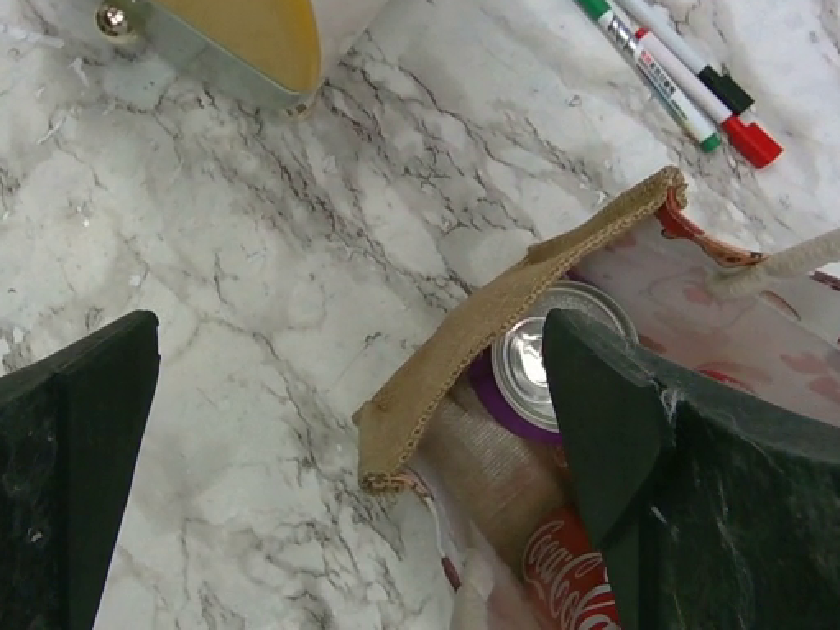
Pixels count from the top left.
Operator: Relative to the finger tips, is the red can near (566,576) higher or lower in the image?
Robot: lower
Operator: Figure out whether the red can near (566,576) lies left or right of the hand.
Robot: right
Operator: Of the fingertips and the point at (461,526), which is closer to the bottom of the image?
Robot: the point at (461,526)
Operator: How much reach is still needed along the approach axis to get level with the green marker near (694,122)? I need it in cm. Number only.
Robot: 19.7
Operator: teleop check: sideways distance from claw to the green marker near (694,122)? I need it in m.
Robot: right: 0.185
